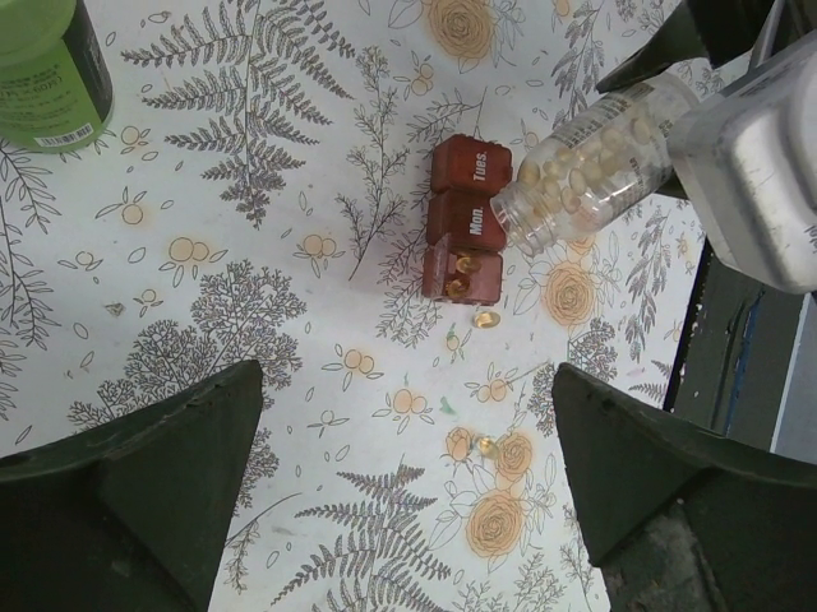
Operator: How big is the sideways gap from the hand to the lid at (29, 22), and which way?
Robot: It comes to 0.091 m left.
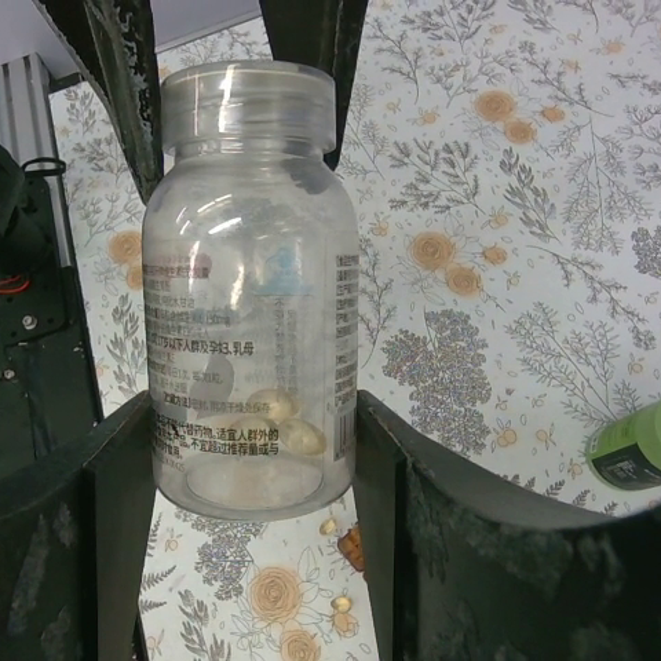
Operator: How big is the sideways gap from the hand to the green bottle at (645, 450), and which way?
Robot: It comes to 0.243 m right.
